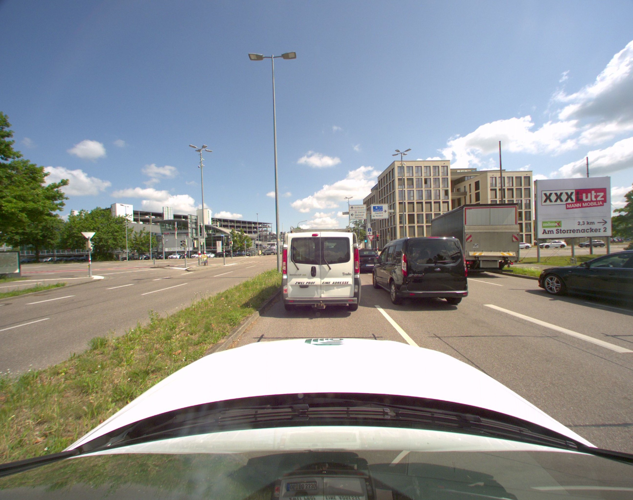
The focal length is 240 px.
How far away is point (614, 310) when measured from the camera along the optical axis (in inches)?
215

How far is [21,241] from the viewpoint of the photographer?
51.0 metres

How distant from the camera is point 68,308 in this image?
720cm

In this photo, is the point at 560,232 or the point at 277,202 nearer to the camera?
the point at 277,202

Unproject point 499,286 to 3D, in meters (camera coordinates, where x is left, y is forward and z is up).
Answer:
(-7.00, 9.30, -1.46)

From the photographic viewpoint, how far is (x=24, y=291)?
10.9 meters

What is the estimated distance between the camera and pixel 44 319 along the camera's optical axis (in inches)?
237

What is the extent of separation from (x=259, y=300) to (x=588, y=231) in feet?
77.0

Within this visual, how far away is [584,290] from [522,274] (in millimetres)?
6340

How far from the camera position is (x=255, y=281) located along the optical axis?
31.4 feet

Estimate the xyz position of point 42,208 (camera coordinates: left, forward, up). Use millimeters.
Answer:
(23014, 19601, 3253)

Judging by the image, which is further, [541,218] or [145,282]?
[541,218]

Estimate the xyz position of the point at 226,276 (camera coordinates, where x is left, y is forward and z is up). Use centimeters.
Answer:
(584, 1458, -173)

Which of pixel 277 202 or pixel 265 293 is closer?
pixel 265 293

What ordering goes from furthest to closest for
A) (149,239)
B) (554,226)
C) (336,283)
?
(149,239)
(554,226)
(336,283)

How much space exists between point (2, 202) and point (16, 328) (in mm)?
20007

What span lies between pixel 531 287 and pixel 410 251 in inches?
255

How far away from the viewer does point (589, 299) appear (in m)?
6.79

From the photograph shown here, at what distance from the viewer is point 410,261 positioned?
19.3ft

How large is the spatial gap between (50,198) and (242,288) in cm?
2640

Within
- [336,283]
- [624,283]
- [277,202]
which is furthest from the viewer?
[277,202]

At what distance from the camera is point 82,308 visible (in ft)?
23.7

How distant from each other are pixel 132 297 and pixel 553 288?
47.0 feet
